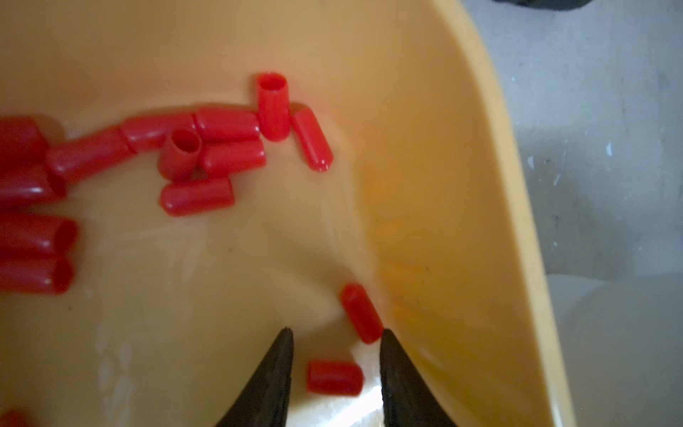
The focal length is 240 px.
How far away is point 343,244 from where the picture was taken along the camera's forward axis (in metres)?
0.10

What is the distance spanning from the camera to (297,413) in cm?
9.4

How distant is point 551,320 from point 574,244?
13.8cm

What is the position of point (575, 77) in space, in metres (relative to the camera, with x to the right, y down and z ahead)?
(0.151, -0.079, 0.153)

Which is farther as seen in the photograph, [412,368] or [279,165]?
[279,165]

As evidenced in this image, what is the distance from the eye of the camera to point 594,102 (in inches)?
6.15

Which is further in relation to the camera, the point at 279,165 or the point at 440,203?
the point at 279,165

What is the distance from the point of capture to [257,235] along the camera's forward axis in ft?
0.30

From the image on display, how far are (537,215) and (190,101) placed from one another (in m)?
0.18

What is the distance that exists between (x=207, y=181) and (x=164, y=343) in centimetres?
5.5

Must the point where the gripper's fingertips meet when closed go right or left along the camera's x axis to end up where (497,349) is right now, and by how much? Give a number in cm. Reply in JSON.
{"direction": "right", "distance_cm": 3.7}

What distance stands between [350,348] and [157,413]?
0.07m

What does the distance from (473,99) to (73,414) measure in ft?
0.47

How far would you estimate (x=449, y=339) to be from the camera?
7.1 centimetres

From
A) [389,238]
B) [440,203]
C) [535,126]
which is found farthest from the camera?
[535,126]

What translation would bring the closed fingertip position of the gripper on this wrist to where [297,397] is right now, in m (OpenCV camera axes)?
(-0.017, 0.019, -0.001)

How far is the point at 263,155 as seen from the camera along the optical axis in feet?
0.29

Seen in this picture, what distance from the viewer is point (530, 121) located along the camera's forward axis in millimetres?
140

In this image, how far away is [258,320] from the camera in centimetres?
9.2

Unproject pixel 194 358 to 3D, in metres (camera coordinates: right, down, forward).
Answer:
(-0.052, 0.050, 0.086)

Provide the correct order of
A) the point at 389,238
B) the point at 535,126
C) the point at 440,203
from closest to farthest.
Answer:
the point at 440,203 → the point at 389,238 → the point at 535,126

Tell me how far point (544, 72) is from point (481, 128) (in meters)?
0.15

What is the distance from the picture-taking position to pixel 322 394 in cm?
9.6

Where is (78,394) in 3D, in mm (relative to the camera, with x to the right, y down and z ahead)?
(-84, 56, 77)

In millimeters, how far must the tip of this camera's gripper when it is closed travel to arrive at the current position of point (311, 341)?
12

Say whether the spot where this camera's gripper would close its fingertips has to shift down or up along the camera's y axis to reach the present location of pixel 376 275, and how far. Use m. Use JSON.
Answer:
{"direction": "up", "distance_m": 0.024}

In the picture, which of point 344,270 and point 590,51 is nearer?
point 344,270
